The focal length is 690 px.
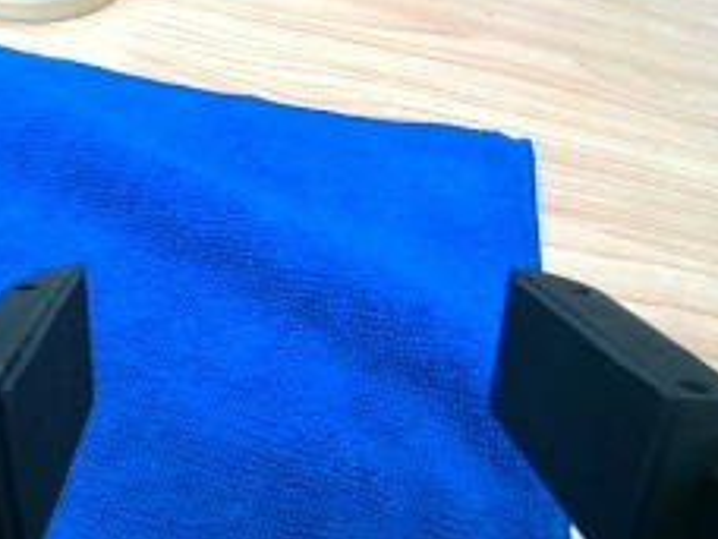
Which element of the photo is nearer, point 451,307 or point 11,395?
point 11,395

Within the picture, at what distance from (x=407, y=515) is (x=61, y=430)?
0.082 metres

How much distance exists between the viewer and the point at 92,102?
216 mm

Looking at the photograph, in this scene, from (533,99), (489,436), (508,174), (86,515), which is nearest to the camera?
(86,515)

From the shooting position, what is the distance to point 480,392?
0.162 metres

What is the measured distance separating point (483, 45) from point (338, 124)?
88 mm

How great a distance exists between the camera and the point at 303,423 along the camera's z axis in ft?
0.496

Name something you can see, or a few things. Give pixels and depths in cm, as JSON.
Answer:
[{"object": "cloth", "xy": [203, 228], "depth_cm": 18.0}]

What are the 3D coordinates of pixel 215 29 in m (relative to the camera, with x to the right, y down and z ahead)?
(-0.057, -0.096, 0.270)

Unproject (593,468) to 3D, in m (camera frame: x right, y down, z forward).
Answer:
(0.027, 0.023, 0.084)

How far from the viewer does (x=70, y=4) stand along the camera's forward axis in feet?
0.851

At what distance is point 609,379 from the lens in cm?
8.2

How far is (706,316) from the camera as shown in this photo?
0.653ft

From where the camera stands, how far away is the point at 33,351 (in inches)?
2.83

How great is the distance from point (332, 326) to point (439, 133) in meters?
0.091

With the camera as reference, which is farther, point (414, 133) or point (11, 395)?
point (414, 133)

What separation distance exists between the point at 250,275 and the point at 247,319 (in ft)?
0.042

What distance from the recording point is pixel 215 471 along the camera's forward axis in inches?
5.55
